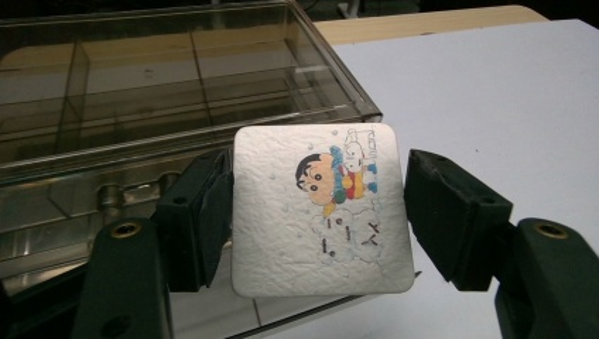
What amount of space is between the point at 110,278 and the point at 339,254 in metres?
0.058

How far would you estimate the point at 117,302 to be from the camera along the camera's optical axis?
50 millimetres

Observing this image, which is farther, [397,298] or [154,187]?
[397,298]

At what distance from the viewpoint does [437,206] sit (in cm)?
8.2

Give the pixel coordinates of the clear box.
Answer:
(141, 91)

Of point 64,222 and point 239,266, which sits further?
point 64,222

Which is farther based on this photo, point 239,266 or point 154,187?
point 154,187

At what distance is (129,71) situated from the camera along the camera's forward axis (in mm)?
214

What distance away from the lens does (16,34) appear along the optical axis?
0.183 metres

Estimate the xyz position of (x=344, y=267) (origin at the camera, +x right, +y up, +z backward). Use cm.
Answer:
(1.3, -2.9, -8.9)

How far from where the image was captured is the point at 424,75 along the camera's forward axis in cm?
34.9

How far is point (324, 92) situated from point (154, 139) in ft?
0.337

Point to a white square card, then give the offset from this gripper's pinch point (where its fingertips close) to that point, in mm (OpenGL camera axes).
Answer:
[321,208], offset (-3, -4, 20)

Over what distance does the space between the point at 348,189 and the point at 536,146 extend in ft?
0.966

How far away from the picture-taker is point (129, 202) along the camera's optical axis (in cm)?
13.0

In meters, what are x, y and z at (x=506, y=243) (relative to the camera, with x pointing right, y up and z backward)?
(0.047, -0.017, -0.070)

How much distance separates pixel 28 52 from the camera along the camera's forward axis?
19.0 centimetres

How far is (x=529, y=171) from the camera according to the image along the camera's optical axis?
27.4 centimetres

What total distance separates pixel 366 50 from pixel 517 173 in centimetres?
21.1
